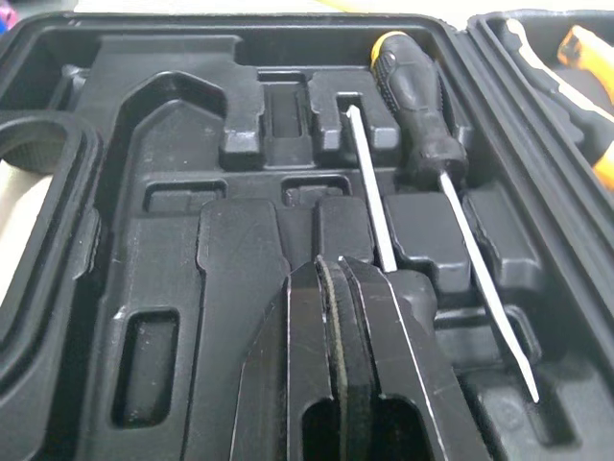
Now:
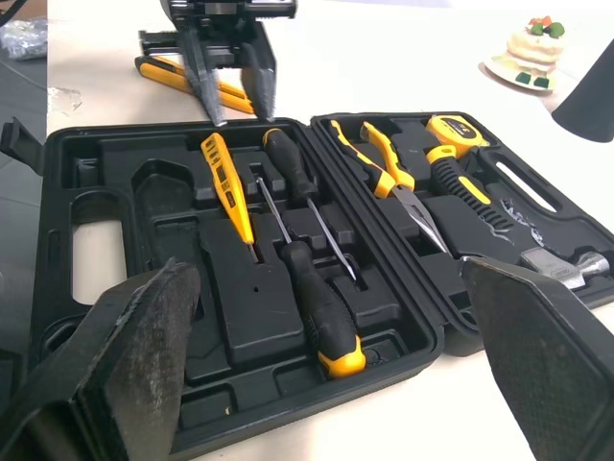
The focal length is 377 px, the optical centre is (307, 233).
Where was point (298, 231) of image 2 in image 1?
[410, 247]
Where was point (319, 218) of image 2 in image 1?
[462, 220]
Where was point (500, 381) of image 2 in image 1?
on the gripper
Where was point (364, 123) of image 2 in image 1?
[573, 29]
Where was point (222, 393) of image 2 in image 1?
out of view
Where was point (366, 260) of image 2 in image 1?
[565, 345]
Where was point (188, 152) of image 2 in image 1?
[235, 65]
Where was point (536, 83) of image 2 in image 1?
out of view
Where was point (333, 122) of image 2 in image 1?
[512, 24]
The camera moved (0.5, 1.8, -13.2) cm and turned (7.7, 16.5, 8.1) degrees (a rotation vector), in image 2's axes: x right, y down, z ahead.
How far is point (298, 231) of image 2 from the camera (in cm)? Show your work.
In image 1: (410, 247)
Lens distortion: small
With the camera's turn undone = (410, 247) rotated by (-7.7, -16.5, -8.1) degrees = (304, 290)
Disparity in y = 290 − 231 = 59 px
Pixels from centre = 290 − 233 = 57 px
Depth = (focal length × move down − pixels from centre × move ahead) / disparity = (377 × 1.8 − 57 × (-13.2)) / 59 = (678.6 − (-752.4)) / 59 = 1431 / 59 = 24.3 cm
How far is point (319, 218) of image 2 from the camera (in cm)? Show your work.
In image 1: (462, 220)
Lens distortion: small
With the camera's turn undone = (462, 220) rotated by (-7.7, -16.5, -8.1) degrees = (346, 257)
Disparity in y = 257 − 218 = 39 px
Pixels from centre = 257 − 233 = 24 px
Depth = (focal length × move down − pixels from centre × move ahead) / disparity = (377 × 1.8 − 24 × (-13.2)) / 39 = (678.6 − (-316.8)) / 39 = 995.4 / 39 = 25.5 cm
